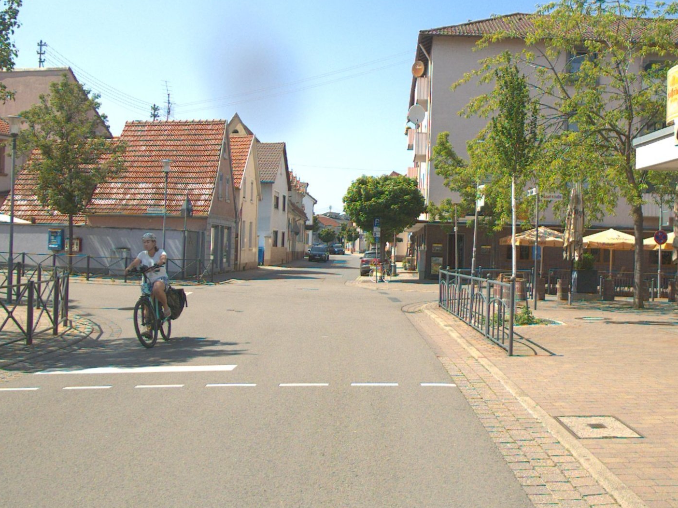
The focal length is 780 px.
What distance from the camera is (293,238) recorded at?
3005 inches

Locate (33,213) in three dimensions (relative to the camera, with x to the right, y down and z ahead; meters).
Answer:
(-15.77, -2.02, 41.61)

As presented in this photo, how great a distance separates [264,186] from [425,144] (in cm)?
1936

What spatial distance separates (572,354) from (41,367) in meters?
6.95

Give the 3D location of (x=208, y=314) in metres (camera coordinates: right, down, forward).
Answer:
(-3.00, 1.34, 18.35)

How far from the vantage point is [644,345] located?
11.2 m

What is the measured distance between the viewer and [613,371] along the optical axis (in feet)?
29.6

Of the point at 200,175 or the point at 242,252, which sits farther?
the point at 242,252

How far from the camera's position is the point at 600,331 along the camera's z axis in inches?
528

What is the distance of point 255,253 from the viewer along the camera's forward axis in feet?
167

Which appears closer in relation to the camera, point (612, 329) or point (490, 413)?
point (490, 413)

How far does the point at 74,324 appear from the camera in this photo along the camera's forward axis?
16.0 m

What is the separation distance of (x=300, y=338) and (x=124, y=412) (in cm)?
615

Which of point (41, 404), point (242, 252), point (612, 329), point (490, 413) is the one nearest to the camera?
point (490, 413)

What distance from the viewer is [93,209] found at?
3968 centimetres

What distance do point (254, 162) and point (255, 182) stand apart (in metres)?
1.43

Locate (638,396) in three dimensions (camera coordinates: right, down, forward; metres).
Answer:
(2.95, 1.34, 7.52)

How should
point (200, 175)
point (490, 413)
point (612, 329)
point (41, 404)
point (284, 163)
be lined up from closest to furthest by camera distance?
point (490, 413) → point (41, 404) → point (612, 329) → point (200, 175) → point (284, 163)

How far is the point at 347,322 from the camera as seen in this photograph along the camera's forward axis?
52.5 ft

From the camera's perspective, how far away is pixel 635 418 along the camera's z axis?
21.7ft

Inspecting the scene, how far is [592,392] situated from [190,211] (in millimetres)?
27613

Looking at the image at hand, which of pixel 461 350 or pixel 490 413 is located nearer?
pixel 490 413

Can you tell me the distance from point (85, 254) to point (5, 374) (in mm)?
26392
